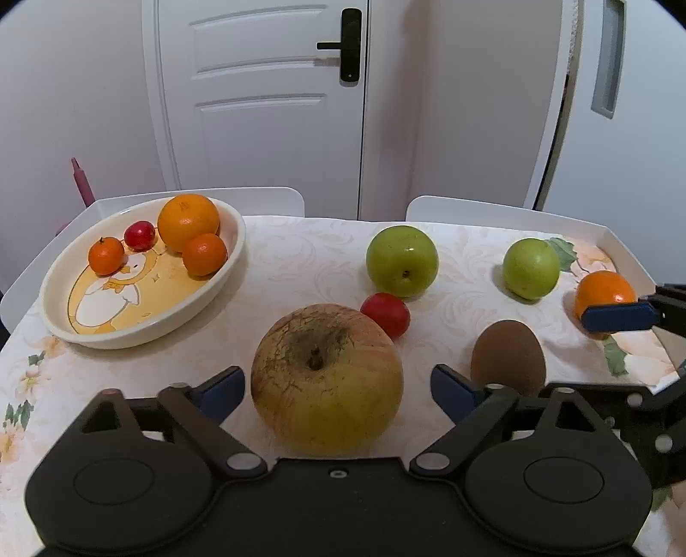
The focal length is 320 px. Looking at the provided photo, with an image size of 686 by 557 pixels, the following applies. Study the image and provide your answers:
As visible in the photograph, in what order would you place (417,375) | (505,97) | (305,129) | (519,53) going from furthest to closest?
(305,129) > (505,97) > (519,53) > (417,375)

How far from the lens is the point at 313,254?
0.280m

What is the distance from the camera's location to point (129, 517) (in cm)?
3.7

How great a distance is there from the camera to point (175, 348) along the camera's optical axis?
20.1 cm

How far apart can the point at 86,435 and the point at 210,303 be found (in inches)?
7.24

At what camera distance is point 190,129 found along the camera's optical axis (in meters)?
1.011

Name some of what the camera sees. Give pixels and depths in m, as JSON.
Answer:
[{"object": "apple", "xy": [327, 377], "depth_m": 0.119}]

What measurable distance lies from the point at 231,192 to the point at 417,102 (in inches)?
36.69

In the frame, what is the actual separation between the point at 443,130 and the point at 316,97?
0.486 meters

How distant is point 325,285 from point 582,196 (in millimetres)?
398

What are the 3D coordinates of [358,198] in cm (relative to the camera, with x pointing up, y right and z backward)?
(38.9, 7.7, -121.4)

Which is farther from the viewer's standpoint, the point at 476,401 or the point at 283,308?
the point at 283,308

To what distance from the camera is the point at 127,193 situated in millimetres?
913

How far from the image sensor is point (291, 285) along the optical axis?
0.822 feet

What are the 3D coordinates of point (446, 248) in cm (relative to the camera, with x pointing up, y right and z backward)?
(4.8, 10.5, -29.6)

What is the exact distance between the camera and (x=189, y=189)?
1188 mm

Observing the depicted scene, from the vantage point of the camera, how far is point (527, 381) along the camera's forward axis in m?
0.151

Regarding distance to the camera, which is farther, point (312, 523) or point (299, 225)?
point (299, 225)
